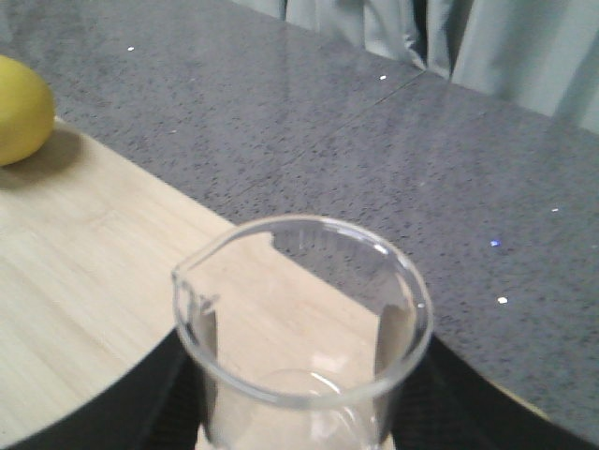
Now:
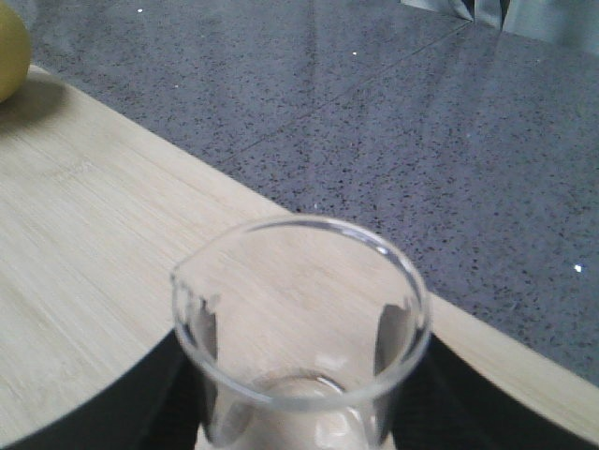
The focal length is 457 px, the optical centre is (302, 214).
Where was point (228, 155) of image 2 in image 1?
[226, 199]
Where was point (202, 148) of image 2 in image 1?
[204, 193]
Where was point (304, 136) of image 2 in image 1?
[288, 182]
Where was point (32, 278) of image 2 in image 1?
[87, 315]
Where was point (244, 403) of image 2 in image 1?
moved
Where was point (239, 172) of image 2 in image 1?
[236, 216]
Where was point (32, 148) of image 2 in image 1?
[62, 196]
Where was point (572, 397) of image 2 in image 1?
hidden
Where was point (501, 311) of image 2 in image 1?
[444, 335]
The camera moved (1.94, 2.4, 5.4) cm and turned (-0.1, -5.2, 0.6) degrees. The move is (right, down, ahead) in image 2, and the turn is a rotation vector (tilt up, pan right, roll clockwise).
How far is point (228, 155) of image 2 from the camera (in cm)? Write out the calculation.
In image 1: (226, 199)
Lens distortion: small
With the camera's turn undone = (226, 199) rotated by (0.1, 5.2, -0.6) degrees = (268, 199)
Disparity in y = 199 − 155 = 44 px
Pixels from centre = 199 − 214 = -15 px
Depth = (focal length × move down − pixels from centre × move ahead) ÷ disparity = (457 × 2.4 − (-15) × 5.4) ÷ 44 = (1096.8 − (-81)) ÷ 44 = 1177.8 ÷ 44 = 26.8 cm
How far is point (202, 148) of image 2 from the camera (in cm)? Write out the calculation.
In image 1: (204, 193)
Lens distortion: small
With the camera's turn undone = (204, 193) rotated by (0.1, 5.2, -0.6) degrees = (246, 193)
Disparity in y = 193 − 148 = 45 px
Pixels from centre = 193 − 214 = -21 px
Depth = (focal length × move down − pixels from centre × move ahead) ÷ disparity = (457 × 2.4 − (-21) × 5.4) ÷ 45 = (1096.8 − (-113.4)) ÷ 45 = 1210.2 ÷ 45 = 26.9 cm
